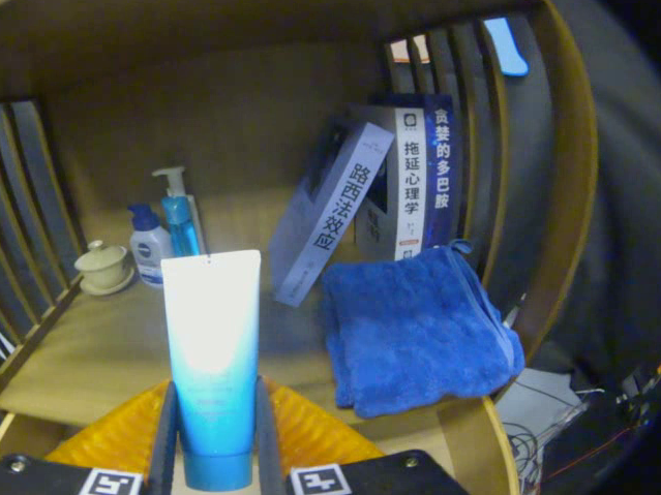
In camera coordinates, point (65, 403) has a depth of 22.0 cm.
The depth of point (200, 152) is 43.8 cm.
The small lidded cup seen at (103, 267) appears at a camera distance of 38.1 cm.
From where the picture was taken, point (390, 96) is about 33.6 cm away.
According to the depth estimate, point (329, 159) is 39.4 cm from the camera.
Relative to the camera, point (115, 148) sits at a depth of 40.1 cm.
